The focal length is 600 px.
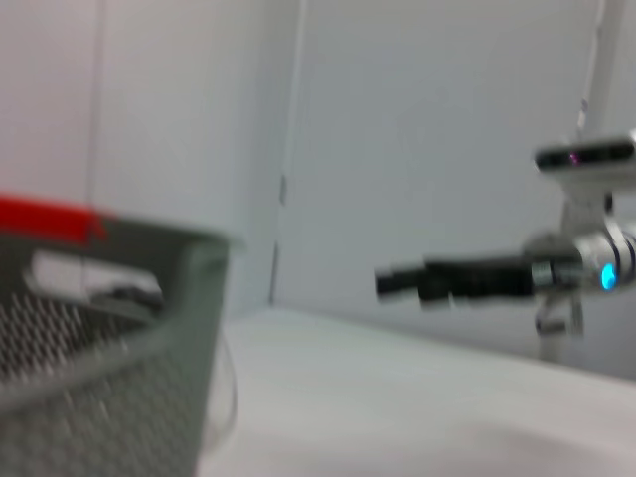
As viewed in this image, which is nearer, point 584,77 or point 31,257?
point 31,257

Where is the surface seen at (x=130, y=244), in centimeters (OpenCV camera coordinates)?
(-11.6, 0.2, 39.0)

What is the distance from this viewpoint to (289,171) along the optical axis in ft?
2.988

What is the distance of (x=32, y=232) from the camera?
0.419 meters

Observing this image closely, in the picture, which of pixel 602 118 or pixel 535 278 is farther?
pixel 602 118

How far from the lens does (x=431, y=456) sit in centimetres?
52.9

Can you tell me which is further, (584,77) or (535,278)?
(584,77)

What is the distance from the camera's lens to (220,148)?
0.729 m

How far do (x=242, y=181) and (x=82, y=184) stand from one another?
0.271 meters

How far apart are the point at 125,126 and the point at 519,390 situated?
0.523 meters

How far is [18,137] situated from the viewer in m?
0.478

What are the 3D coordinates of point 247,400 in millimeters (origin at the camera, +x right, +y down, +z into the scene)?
(-64, 159, 608)

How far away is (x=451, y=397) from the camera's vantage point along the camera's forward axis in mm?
671

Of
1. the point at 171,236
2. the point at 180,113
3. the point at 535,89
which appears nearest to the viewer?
the point at 171,236

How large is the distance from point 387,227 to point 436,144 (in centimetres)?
13.5

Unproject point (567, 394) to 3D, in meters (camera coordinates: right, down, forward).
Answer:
(0.300, 0.178, 0.717)

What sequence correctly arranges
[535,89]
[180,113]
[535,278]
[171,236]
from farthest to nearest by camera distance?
[535,89] → [180,113] → [535,278] → [171,236]

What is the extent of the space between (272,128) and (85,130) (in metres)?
0.338

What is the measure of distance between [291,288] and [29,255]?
1.786 ft

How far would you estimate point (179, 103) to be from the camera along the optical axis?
0.647m

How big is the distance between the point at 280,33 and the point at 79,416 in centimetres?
68.7

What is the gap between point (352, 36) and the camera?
86.0 cm

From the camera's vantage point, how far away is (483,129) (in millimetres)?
812
